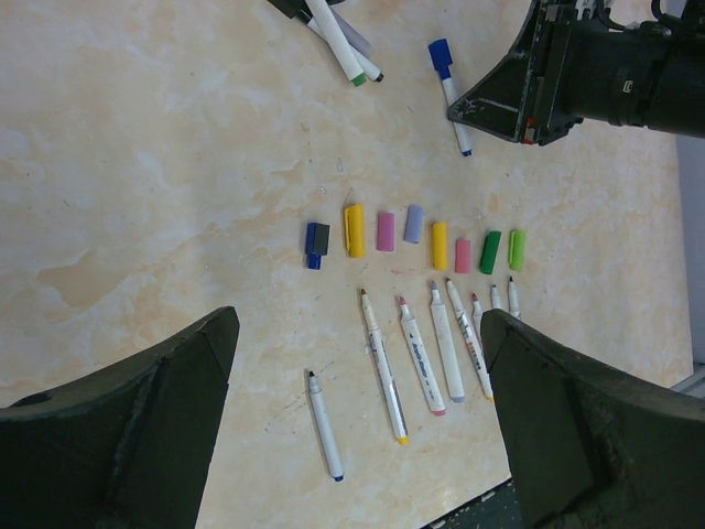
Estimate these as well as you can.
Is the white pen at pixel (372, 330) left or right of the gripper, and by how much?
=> Right 1.0 cm
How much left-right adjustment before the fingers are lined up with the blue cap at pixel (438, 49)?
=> Right 6.8 cm
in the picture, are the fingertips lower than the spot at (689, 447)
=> No
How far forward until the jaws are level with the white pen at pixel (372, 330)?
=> 9.8 cm
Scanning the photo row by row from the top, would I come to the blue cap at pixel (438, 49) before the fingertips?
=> Yes
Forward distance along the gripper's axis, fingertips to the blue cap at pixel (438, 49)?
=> 31.0 cm
